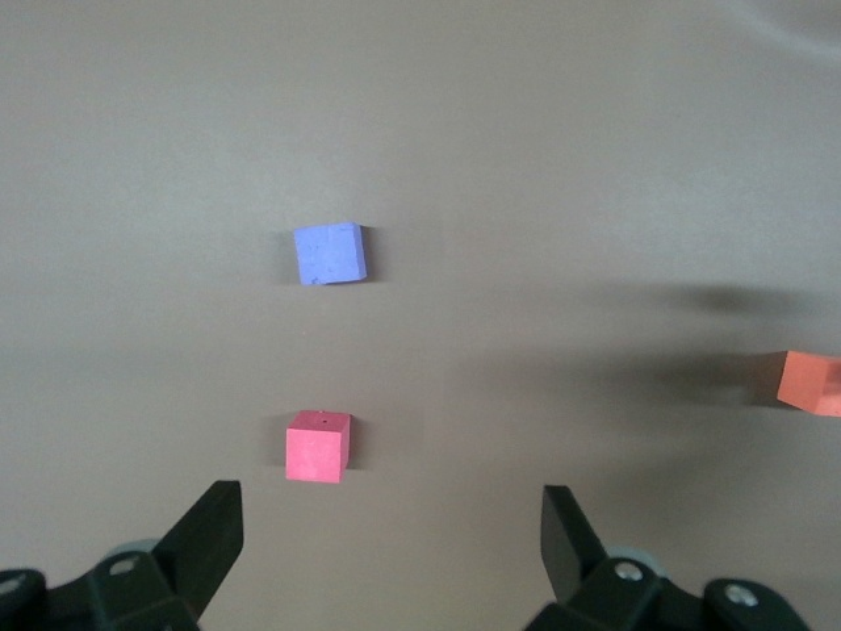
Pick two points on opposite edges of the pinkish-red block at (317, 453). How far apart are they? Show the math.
True span ≈ 7.7 cm
Edge pixels: (316, 482), (319, 412)
Span in the image = √((319 − 316)² + (482 − 412)²) = 70 px
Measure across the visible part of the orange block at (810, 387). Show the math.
True span ≈ 6.0 cm
Edge pixels: (807, 410), (816, 355)
Span in the image = √((816 − 807)² + (410 − 355)²) = 56 px
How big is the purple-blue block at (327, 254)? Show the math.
True span ≈ 6.9 cm
Edge pixels: (297, 258), (363, 250)
Span in the image = √((363 − 297)² + (258 − 250)²) = 66 px
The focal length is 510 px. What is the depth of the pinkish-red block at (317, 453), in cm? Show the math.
Distance = focal length × true span / span in the image = 510 × 7.7 / 70 = 56.1 cm
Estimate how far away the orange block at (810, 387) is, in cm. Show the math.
Distance = focal length × true span / span in the image = 510 × 6.0 / 56 = 54.6 cm
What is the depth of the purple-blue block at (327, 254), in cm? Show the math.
Distance = focal length × true span / span in the image = 510 × 6.9 / 66 = 53.3 cm
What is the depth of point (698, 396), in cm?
59.5
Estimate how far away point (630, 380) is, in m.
0.594
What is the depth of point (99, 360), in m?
0.599
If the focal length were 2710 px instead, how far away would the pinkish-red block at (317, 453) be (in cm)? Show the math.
Distance = focal length × true span / span in the image = 2710 × 7.7 / 70 = 298.1 cm
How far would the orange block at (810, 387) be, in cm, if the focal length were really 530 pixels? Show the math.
Distance = focal length × true span / span in the image = 530 × 6.0 / 56 = 56.8 cm
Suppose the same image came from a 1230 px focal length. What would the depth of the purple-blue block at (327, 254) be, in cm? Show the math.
Distance = focal length × true span / span in the image = 1230 × 6.9 / 66 = 128.6 cm
